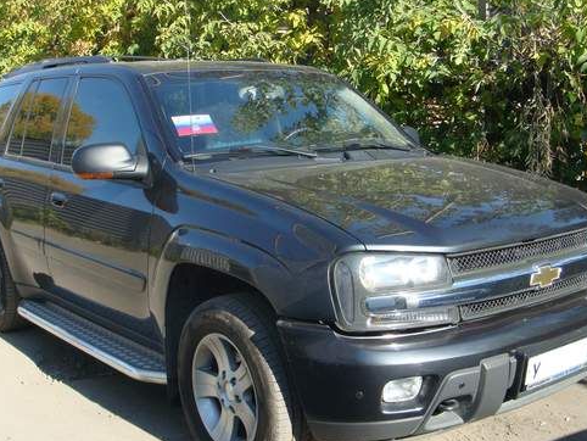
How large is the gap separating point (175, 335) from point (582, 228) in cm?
193

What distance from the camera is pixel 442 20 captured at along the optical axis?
20.6ft

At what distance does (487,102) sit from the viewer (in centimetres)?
597

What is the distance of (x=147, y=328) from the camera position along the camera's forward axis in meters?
3.88

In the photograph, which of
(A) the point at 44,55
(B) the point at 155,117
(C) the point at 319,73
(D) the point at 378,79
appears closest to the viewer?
(B) the point at 155,117

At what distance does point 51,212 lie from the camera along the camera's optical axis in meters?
4.56

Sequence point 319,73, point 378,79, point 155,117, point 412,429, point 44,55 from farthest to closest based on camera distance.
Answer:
point 44,55
point 378,79
point 319,73
point 155,117
point 412,429

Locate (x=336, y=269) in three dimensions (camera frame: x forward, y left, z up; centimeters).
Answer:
(285, -16, -18)

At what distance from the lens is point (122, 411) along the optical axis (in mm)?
4313

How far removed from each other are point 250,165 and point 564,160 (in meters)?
2.76

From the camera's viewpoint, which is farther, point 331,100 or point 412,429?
point 331,100

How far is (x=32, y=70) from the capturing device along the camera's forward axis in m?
5.46

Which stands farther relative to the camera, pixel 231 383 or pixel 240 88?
pixel 240 88

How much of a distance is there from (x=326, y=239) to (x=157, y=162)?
1229 mm

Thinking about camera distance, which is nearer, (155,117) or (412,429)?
(412,429)

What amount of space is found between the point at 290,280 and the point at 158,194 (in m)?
1.04

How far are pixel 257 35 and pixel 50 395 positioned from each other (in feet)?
16.6

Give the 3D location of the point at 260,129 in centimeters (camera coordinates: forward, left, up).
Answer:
(412, 18, 48)

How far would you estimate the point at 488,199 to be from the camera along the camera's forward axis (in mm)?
3424

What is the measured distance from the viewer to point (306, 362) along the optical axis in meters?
2.89

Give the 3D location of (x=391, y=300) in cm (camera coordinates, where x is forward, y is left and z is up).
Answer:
(286, -36, -29)

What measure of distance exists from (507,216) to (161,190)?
159cm

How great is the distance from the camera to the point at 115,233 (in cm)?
396
